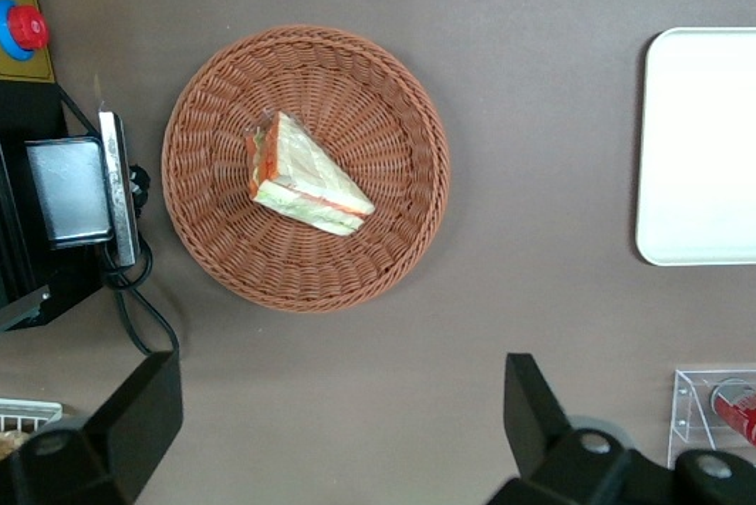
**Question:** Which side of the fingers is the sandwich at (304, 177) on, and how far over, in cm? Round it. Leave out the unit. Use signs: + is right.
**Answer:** -6

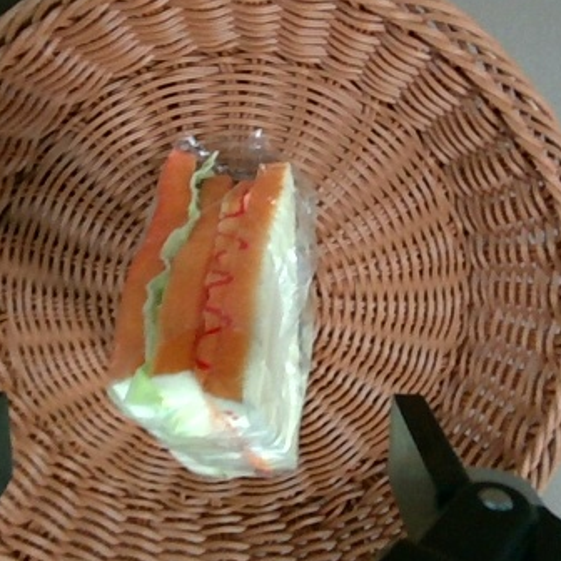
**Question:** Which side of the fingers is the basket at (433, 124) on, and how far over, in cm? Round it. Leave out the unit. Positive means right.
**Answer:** +9

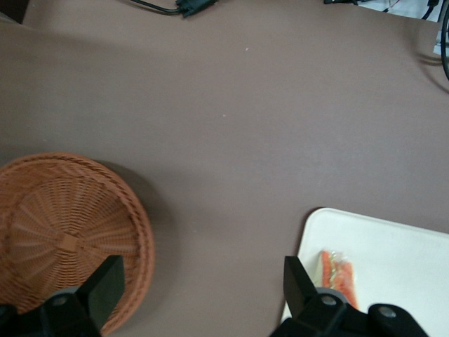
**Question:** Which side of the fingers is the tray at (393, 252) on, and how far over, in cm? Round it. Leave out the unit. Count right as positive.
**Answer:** +29

